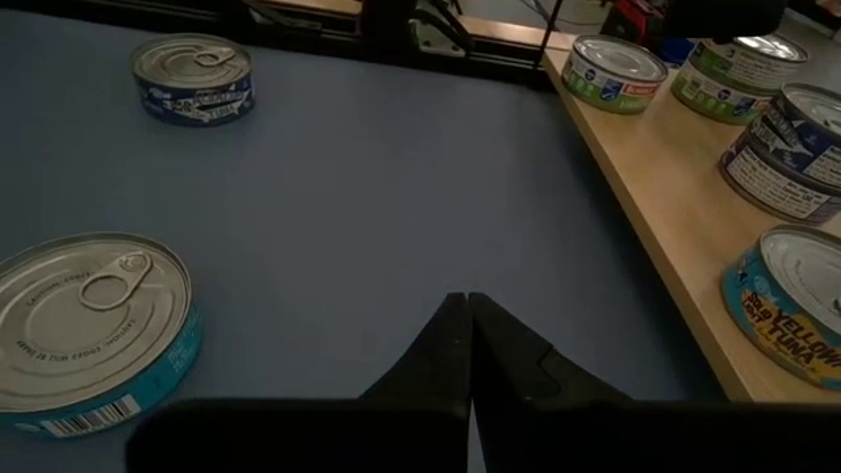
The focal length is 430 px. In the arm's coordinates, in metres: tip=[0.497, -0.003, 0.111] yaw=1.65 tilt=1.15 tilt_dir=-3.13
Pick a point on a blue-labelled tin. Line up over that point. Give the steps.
Blue-labelled tin: at (795, 309)
Spot straight below the gripper: (403, 463)
Offset right in the picture ≈ 0.174 m
Offset up in the picture ≈ 0.053 m
Picture right, in the arm's axes = (cos(yaw), sin(yaw)) = (cos(1.65), sin(1.65)) = (-0.079, 0.997)
Picture up, in the arm's axes = (-sin(yaw), cos(yaw)) = (-0.997, -0.079)
Move = offset right × picture right + offset up × picture up = 0.174 × (-0.079, 0.997) + 0.053 × (-0.997, -0.079) = (-0.067, 0.169) m
Target = tip + move = (0.497, -0.003) + (-0.067, 0.169) = (0.430, 0.166) m
Distance to move = √((-0.067)² + 0.169²) = 0.182 m
Lined up before moving (within 0.02 m)? 0.182 ≥ 0.02, so no
